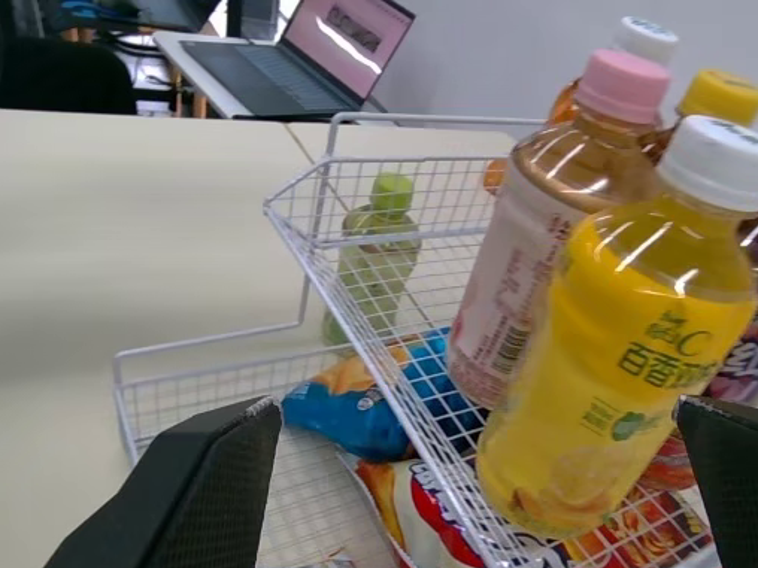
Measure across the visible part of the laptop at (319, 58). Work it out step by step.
True size ≈ 32.7 cm
Edges: (199, 63), (392, 56)
Apparent size = √((392 − 199)² + (63 − 56)²) = 193 px
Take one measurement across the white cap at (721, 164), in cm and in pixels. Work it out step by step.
True size ≈ 2.3 cm
Edges: (704, 201), (739, 127)
Apparent size = √((739 − 704)² + (201 − 127)²) = 82 px
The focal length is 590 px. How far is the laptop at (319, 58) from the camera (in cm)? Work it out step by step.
Distance = focal length × true size ÷ apparent size = 590 × 32.7 ÷ 193 = 100.0 cm
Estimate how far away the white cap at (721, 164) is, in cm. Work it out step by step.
Distance = focal length × true size ÷ apparent size = 590 × 2.3 ÷ 82 = 16.5 cm
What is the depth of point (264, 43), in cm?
109.6
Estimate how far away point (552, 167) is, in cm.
21.6
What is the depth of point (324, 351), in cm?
41.5
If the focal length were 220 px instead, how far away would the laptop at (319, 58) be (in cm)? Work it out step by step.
Distance = focal length × true size ÷ apparent size = 220 × 32.7 ÷ 193 = 37.3 cm
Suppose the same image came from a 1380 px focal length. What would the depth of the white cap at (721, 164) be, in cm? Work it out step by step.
Distance = focal length × true size ÷ apparent size = 1380 × 2.3 ÷ 82 = 38.7 cm
